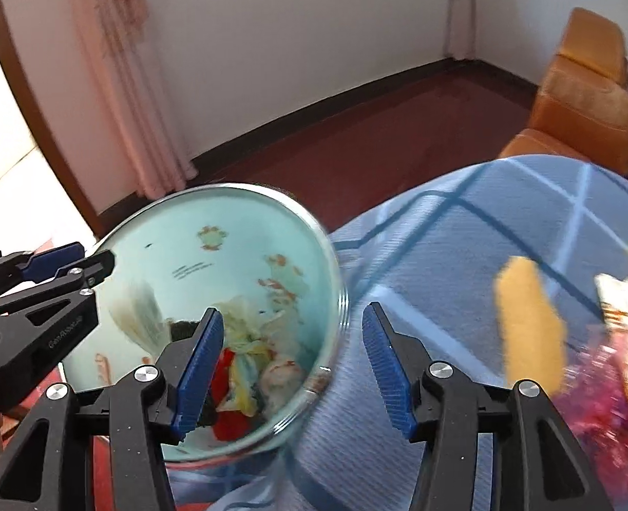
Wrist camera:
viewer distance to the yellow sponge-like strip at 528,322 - 6in.
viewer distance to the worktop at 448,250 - 8in.
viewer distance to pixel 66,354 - 4in.
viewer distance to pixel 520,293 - 6in.
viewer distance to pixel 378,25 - 51in.
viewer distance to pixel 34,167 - 54in.
